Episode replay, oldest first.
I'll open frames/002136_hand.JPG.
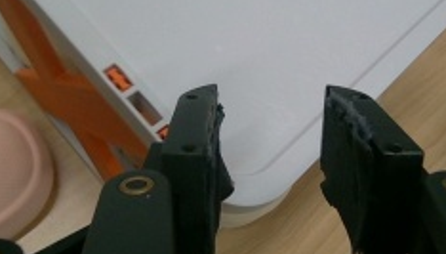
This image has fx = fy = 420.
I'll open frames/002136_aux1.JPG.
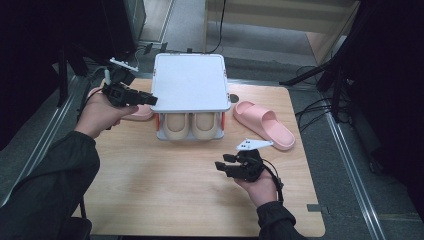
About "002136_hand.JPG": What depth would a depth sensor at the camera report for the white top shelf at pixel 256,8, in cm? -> around 15.8 cm
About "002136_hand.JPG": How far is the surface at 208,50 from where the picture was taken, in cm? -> around 14.7 cm
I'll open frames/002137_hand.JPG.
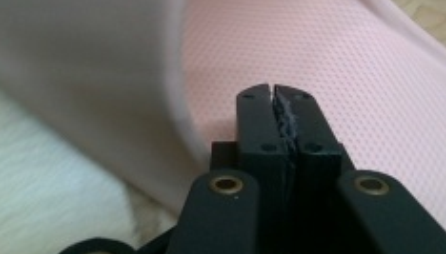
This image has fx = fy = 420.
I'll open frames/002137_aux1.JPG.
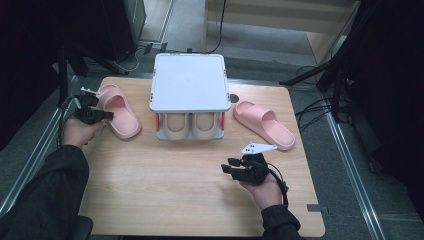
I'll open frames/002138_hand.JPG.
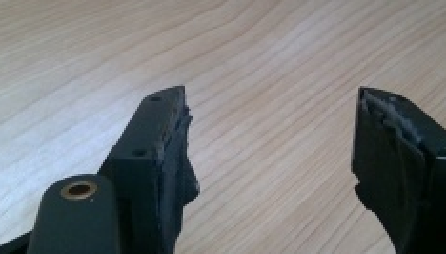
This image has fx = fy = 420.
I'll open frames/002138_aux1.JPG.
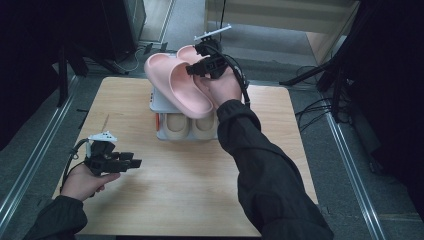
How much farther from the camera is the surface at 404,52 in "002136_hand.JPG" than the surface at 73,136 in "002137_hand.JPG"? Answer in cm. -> 3.5 cm
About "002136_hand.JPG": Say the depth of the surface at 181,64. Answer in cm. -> around 14.3 cm
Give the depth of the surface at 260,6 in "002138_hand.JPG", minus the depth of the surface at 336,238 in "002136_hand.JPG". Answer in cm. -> -9.7 cm
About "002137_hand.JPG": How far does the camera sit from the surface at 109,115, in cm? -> around 10.9 cm
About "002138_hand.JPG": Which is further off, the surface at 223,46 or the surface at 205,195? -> the surface at 223,46
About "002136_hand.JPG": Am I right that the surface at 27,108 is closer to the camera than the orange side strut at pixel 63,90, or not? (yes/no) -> no
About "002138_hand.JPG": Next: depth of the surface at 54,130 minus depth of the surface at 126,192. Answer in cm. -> around 8.2 cm
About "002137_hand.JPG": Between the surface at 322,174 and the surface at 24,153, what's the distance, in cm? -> around 9.3 cm
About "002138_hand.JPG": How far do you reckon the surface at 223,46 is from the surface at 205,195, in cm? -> around 7.2 cm
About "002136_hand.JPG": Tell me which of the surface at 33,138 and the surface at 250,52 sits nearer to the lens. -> the surface at 250,52
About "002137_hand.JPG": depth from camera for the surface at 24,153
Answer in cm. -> around 12.8 cm
